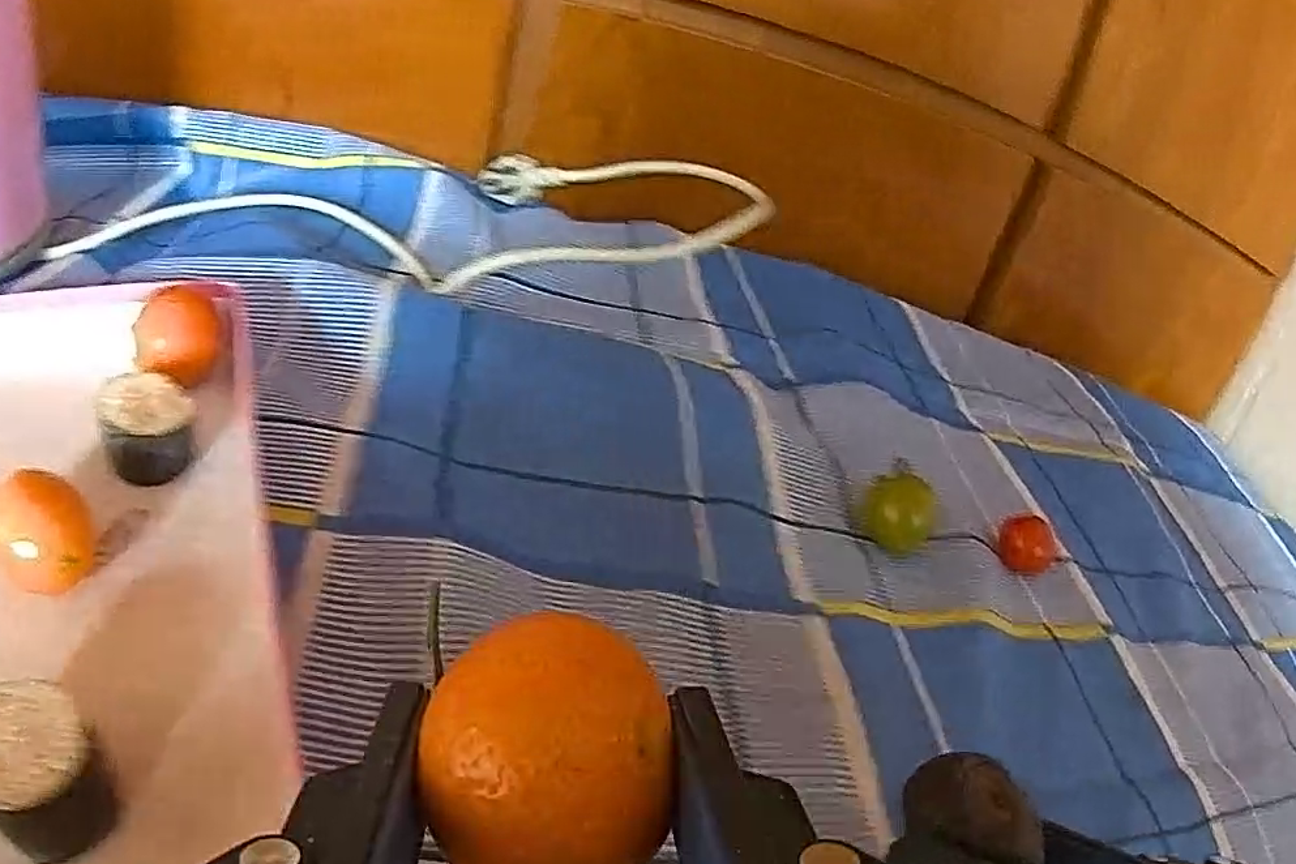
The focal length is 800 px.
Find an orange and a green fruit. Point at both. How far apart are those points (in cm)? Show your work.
Orange: at (548, 749), depth ≈ 9.5 cm
Green fruit: at (895, 508), depth ≈ 30.5 cm
Difference across the image ≈ 14.5 cm
Depth difference = 30.5 - 9.5 = 21.0 cm
Total distance = √(difference across the image² + depth difference²) = √(14.5² + 21.0²) = 25.5 cm
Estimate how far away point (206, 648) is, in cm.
19.9
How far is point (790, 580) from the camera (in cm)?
28.8
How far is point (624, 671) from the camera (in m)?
0.106
